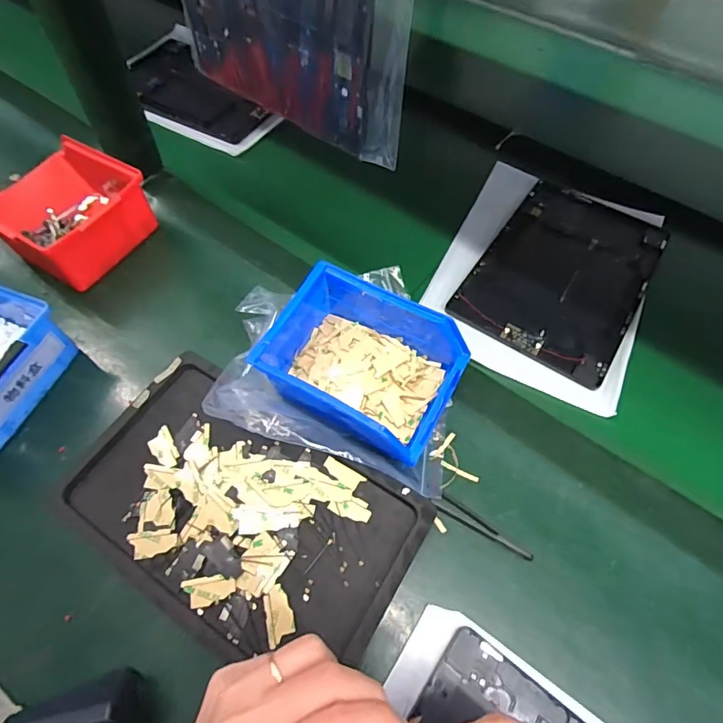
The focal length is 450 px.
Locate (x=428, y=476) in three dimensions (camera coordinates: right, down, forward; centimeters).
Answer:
(5.1, 8.9, 35.1)

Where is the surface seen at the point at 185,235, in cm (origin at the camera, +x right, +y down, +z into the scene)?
(-19.3, -13.8, 49.0)

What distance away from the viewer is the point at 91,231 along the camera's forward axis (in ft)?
1.375

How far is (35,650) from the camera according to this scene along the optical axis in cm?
29.7

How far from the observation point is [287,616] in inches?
11.69

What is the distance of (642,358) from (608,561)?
20.3 cm

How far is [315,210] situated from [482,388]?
29.5cm

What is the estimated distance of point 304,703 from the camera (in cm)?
19.7

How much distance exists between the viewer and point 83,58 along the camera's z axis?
0.391 m

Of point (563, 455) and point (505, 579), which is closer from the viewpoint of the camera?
point (505, 579)

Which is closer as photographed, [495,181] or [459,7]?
[495,181]

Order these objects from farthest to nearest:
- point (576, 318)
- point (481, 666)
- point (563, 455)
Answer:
point (576, 318), point (563, 455), point (481, 666)

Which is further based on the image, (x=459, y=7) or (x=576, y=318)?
(x=459, y=7)

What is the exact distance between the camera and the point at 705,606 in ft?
1.046

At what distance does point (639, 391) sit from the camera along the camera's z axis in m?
0.428

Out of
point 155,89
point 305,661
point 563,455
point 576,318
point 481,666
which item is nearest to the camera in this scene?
point 305,661

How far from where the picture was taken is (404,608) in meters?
0.314

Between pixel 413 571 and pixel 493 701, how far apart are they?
0.287ft

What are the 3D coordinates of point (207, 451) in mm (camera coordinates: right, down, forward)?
(-121, 71, 351)

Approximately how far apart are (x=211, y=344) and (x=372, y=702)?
32.7cm

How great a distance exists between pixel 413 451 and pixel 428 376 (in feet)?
0.253

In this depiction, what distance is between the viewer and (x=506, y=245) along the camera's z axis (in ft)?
1.627

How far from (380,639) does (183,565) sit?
0.144 m
